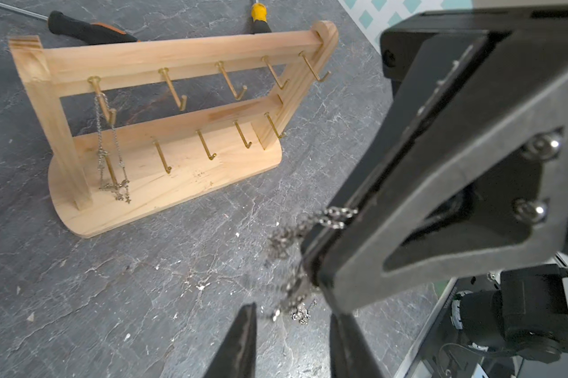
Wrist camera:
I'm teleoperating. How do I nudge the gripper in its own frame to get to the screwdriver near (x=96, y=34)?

Left by 22.8 centimetres, then up by 4.8 centimetres, then forward by 31.0 centimetres.

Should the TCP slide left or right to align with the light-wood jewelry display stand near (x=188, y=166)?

Left.

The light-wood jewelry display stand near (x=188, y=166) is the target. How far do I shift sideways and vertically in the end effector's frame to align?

Left by 11.9 centimetres, then down by 7.8 centimetres.

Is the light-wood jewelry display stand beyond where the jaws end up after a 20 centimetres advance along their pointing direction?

Yes.

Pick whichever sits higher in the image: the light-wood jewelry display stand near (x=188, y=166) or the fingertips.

The light-wood jewelry display stand near (x=188, y=166).

